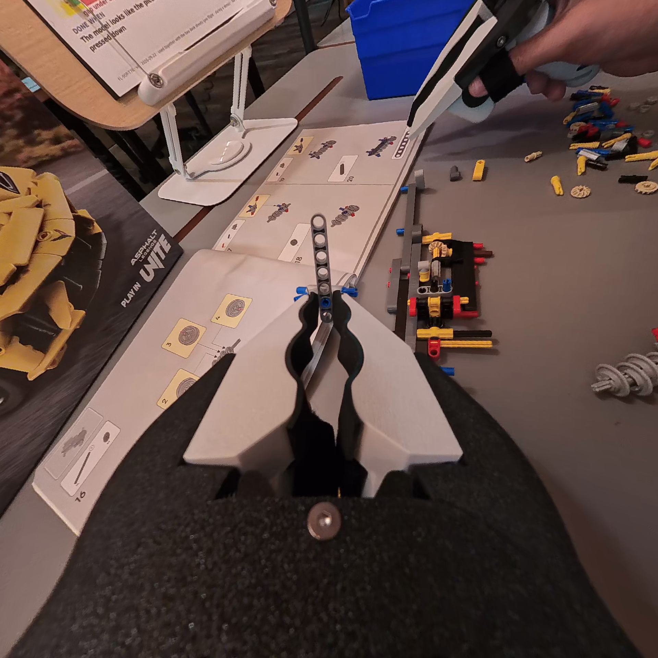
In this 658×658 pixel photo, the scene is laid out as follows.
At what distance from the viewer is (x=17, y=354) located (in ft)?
0.719

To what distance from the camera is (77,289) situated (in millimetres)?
251

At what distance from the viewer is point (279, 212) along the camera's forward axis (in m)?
0.328

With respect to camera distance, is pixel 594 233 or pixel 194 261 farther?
pixel 194 261

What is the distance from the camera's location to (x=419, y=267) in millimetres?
212

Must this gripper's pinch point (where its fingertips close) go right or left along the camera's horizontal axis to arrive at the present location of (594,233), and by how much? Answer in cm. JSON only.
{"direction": "right", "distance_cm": 20.3}

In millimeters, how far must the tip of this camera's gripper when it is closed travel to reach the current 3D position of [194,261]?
221

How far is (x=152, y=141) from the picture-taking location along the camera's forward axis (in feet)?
7.369

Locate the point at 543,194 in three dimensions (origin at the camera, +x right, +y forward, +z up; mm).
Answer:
(190, 244, 119)

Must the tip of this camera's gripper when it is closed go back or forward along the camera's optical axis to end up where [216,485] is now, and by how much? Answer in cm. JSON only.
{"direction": "back", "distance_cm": 9.4}

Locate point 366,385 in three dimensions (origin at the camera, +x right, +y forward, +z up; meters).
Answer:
(0.011, 0.083, -0.017)

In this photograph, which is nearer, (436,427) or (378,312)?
(436,427)

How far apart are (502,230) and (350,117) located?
0.318 meters

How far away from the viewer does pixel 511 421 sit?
0.539ft

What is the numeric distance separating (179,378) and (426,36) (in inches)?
19.11

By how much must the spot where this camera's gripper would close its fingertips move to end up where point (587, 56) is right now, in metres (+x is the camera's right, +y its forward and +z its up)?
(0.196, 0.057, 0.193)

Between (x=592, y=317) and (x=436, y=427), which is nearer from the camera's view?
(x=436, y=427)

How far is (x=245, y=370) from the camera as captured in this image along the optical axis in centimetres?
8.9

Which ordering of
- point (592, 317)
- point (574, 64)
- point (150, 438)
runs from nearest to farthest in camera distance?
point (150, 438) → point (592, 317) → point (574, 64)

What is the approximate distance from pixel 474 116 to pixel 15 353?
1.492ft

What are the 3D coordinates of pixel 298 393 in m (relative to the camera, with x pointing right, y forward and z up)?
(-0.009, 0.080, -0.019)

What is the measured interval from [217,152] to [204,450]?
531 mm

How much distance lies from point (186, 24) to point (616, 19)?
1.231ft

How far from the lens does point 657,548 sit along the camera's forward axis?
0.124 metres

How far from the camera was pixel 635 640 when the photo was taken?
113 mm

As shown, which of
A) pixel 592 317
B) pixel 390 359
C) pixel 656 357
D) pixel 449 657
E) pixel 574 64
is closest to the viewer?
pixel 449 657

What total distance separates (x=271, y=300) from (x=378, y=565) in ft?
0.721
